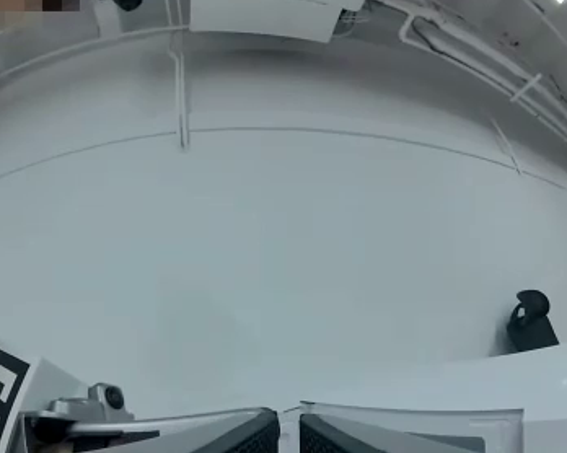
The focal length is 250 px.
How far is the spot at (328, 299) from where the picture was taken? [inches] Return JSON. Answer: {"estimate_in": 35.7}
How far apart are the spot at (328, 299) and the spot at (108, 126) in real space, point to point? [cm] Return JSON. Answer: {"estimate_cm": 136.6}
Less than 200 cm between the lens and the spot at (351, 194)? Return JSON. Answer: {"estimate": true}
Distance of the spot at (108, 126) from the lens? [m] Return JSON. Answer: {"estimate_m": 1.137}
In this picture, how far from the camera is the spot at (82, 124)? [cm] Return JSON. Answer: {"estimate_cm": 112.7}
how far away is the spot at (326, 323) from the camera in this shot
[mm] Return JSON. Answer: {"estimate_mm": 857}
